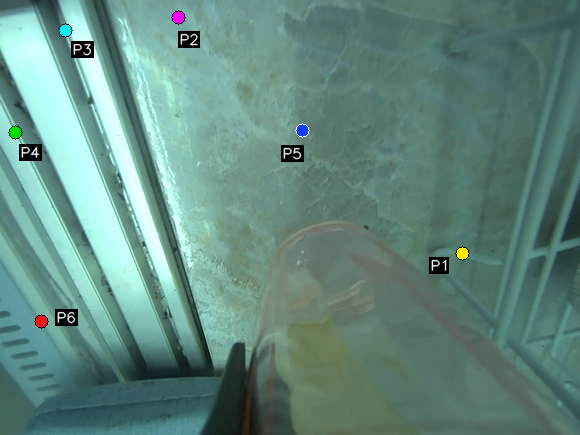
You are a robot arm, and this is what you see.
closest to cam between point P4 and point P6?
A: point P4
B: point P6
A

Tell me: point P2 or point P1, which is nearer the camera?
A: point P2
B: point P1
A

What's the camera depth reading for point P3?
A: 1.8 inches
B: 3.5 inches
B

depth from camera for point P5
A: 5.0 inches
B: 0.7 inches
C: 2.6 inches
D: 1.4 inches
A

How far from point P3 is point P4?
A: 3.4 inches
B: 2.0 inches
B

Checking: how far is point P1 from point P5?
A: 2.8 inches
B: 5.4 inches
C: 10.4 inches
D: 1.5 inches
B

